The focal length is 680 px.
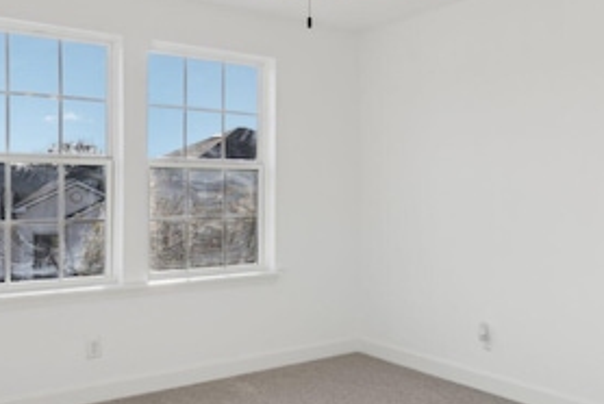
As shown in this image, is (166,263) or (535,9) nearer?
(535,9)

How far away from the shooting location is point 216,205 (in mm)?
4823

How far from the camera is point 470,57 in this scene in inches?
170

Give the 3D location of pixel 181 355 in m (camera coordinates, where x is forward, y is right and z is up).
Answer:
(4.56, -0.76, -0.99)

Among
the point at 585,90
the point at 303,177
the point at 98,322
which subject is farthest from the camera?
the point at 303,177

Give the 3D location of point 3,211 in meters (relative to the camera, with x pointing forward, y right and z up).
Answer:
(4.07, -1.64, -0.05)

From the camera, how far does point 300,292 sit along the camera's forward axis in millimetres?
5048

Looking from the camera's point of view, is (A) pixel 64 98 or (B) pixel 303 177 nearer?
(A) pixel 64 98

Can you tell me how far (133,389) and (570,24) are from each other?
3.37 metres

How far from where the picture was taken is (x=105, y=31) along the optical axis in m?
4.25

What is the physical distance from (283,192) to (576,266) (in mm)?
2155

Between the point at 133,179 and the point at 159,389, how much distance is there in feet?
4.34

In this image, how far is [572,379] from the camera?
3.70 meters

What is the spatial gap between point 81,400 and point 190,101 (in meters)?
1.98

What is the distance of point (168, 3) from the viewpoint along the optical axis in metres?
4.45

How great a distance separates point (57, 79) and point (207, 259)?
149cm

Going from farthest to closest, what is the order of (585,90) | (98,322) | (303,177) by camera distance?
(303,177) → (98,322) → (585,90)

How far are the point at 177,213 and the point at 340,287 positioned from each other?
1.37 meters

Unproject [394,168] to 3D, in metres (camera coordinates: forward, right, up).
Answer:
(4.98, 0.69, 0.25)

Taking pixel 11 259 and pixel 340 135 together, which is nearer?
pixel 11 259

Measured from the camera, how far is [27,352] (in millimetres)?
4053

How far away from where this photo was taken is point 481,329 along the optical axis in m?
4.26

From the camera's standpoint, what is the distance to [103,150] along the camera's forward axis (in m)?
4.35
